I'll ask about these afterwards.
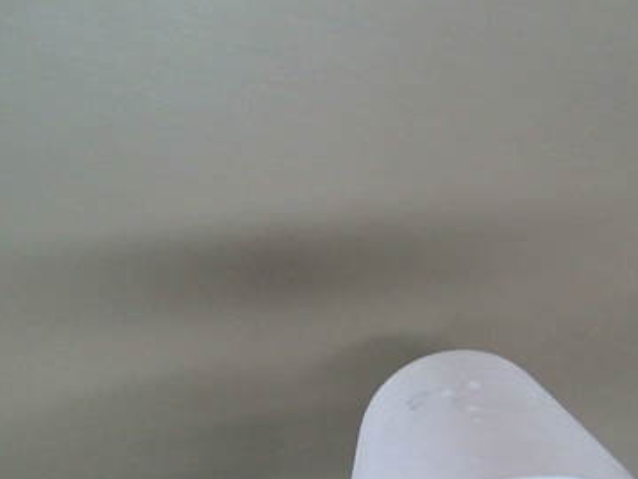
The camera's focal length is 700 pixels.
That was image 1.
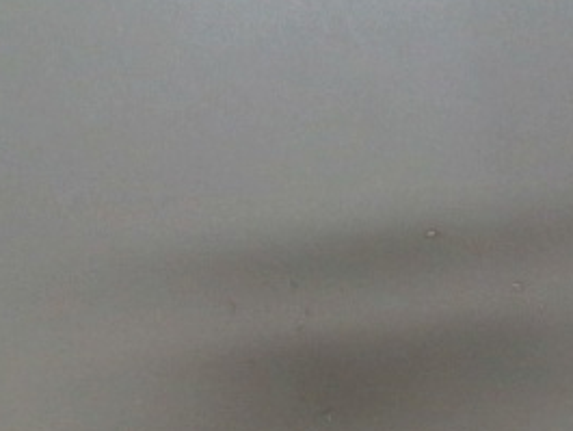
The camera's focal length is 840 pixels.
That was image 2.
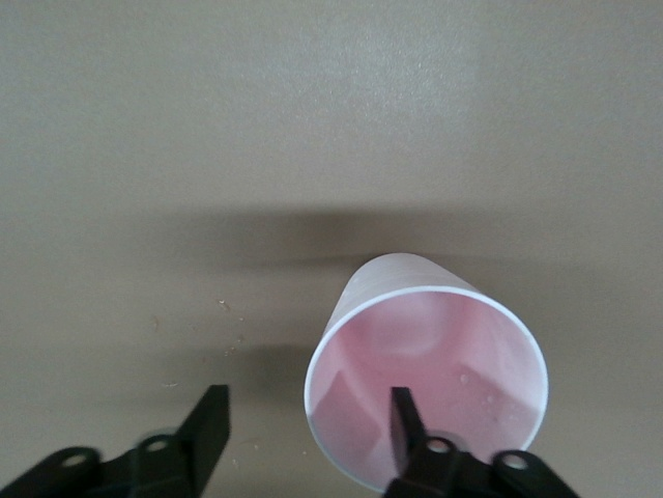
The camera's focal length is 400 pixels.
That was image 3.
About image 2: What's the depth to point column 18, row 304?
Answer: 0.531 meters
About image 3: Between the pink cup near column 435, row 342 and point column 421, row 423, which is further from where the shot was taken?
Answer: the pink cup near column 435, row 342
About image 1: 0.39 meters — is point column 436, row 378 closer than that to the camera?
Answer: yes
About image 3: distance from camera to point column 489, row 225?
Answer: 0.196 meters
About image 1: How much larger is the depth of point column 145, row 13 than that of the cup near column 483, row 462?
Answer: 0.112 meters
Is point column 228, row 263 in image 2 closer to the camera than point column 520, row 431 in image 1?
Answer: no
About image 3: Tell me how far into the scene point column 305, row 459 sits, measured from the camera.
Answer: 0.233 meters
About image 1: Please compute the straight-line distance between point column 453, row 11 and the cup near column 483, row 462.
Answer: 0.176 meters
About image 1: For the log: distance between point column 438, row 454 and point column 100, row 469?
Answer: 0.174 meters
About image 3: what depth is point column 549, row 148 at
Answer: 0.187 meters
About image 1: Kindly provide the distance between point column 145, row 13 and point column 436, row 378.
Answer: 0.154 meters
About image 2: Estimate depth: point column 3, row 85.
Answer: 0.506 meters
